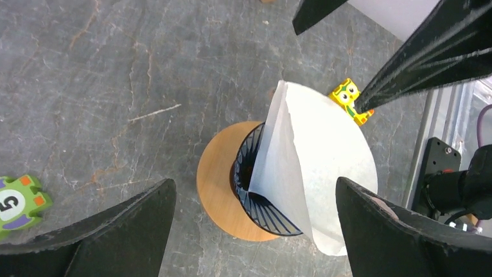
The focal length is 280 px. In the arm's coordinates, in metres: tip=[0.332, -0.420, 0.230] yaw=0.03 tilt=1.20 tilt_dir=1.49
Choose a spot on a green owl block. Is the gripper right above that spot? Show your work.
Green owl block: pixel (14, 200)
Spot straight below the gripper: (220, 207)
Gap right in the picture ≈ -0.195 m
Gap up in the picture ≈ 0.008 m
Picture right, in the arm's axes = (cos(yaw), sin(yaw)) = (cos(0.03), sin(0.03)) = (1.000, 0.030)
Picture up, in the arm's axes = (-sin(yaw), cos(yaw)) = (-0.030, 1.000)
Move = gap right × picture right + gap up × picture up = -0.195 × (1.000, 0.030) + 0.008 × (-0.030, 1.000) = (-0.195, 0.002) m
Goal = tip + move = (0.332, -0.420) + (-0.195, 0.002) = (0.137, -0.418) m
Length of the move = √((-0.195)² + 0.002²) = 0.195 m
Lined up (within 0.02 m)? 0.195 ≥ 0.02, so no
